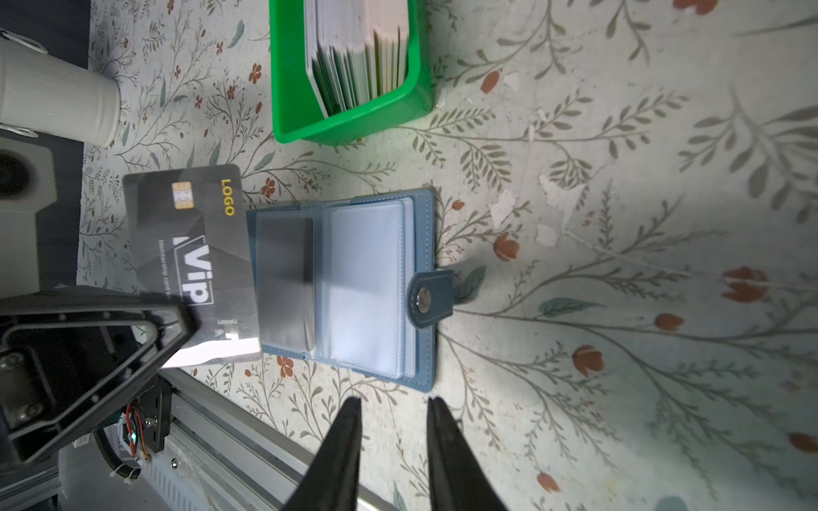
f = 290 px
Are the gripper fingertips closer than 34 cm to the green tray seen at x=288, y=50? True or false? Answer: True
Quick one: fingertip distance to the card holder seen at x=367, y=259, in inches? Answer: 3.6 in
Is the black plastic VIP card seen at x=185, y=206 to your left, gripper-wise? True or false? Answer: True
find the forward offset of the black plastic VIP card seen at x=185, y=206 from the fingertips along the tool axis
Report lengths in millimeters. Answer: 63 mm
